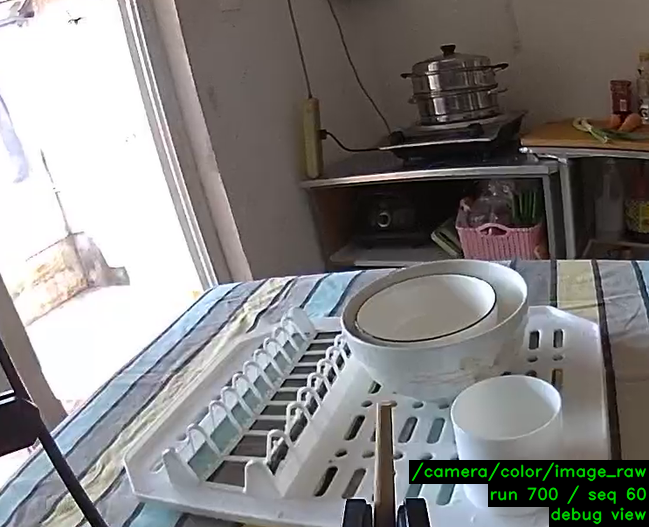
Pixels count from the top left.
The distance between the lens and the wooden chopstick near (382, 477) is 0.13 m.
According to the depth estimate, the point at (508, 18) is 1.51 m from the camera.
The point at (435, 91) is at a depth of 1.42 m.
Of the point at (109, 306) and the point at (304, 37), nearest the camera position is the point at (304, 37).
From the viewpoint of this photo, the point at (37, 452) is 0.52 m away.
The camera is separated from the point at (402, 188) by 1.59 m.
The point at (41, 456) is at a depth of 0.51 m.
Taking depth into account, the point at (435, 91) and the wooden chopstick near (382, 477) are 1.42 m apart.
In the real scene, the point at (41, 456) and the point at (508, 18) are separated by 1.66 m, point to point.
